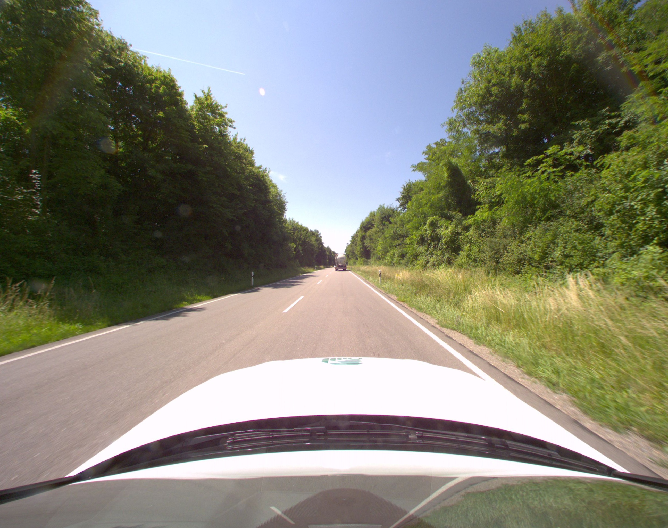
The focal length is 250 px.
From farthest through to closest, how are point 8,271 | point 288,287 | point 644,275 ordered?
point 288,287, point 8,271, point 644,275

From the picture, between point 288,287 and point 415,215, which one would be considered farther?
point 415,215

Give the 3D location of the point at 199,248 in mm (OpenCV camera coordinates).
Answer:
(-11503, -1177, 20583)

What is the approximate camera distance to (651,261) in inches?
237

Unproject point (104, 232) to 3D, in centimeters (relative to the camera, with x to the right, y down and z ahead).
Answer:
(-1218, -154, 1302)

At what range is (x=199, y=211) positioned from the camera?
19001mm

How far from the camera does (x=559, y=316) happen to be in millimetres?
3892

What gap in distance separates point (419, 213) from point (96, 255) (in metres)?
22.4

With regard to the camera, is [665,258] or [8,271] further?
[8,271]

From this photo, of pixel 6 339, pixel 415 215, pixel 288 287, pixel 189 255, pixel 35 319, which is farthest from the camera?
pixel 415 215

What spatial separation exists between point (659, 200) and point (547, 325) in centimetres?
434

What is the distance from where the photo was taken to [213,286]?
58.2ft

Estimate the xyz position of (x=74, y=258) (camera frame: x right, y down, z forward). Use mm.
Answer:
(-11926, -197, 11275)

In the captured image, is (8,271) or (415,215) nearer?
(8,271)

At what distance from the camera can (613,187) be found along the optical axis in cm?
745

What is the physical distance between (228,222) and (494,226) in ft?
67.0

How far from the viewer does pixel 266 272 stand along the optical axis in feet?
107

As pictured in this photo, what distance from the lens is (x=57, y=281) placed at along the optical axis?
907 cm

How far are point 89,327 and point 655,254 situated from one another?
14043mm

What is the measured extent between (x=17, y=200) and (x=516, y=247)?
20458mm

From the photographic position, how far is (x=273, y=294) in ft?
43.7

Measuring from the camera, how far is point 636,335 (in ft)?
10.8

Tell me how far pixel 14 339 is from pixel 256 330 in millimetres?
4932
